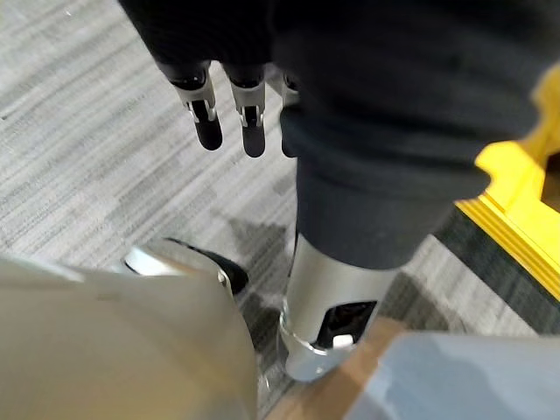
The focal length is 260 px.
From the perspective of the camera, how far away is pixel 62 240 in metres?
0.491

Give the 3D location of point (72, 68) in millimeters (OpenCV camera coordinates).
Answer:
(-466, -320, 571)

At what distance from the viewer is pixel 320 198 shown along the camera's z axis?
0.073 metres

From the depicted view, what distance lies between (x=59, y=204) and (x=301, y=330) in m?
0.594

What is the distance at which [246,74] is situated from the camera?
0.419 ft

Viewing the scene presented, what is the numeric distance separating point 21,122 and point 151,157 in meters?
0.263

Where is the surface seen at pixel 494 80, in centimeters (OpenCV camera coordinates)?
(3.8, -2.5, 4.8)

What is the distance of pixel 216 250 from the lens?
1.716 feet

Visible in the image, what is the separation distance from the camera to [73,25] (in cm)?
59.3

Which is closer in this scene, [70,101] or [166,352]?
[166,352]

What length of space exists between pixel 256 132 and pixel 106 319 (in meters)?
0.138

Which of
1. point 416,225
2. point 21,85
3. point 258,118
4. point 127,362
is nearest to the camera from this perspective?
point 416,225

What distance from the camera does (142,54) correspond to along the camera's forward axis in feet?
1.982

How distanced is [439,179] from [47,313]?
6.16 inches

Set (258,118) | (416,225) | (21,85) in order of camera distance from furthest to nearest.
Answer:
1. (21,85)
2. (258,118)
3. (416,225)

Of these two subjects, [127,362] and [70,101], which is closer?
[127,362]

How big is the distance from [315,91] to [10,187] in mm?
691

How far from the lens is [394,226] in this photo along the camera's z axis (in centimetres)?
7.1

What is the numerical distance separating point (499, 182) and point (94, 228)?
68.8 centimetres

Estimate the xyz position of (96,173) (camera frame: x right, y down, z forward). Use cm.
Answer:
(-38.2, -8.6, 53.1)

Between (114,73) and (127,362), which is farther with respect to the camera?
(114,73)

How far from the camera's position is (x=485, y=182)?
67 millimetres

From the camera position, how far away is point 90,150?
0.540 meters
